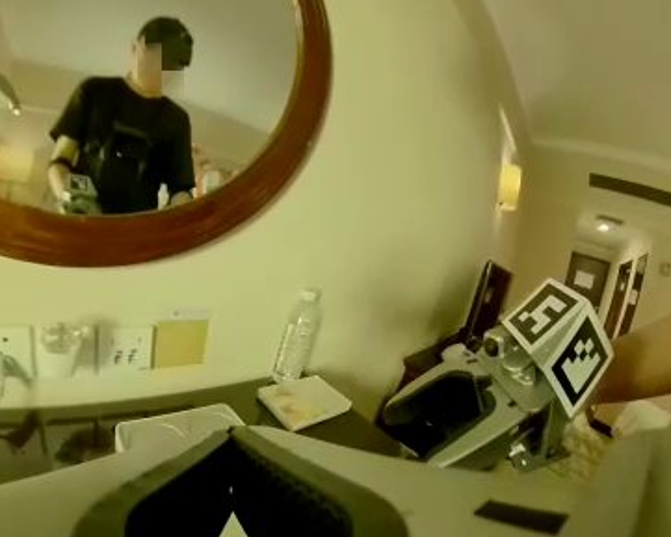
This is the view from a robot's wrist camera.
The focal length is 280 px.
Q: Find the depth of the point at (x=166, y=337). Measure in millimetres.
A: Around 401 millimeters.
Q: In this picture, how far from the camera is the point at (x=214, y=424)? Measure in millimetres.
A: Around 351 millimeters.
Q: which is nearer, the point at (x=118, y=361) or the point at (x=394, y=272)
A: The point at (x=118, y=361).
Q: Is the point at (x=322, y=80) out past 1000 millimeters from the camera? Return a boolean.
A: False
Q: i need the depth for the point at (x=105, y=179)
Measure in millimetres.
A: Around 275 millimeters.
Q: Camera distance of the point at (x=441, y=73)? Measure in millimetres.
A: Around 1006 millimeters.
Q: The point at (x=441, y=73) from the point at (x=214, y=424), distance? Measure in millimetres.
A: Around 1303 millimeters.
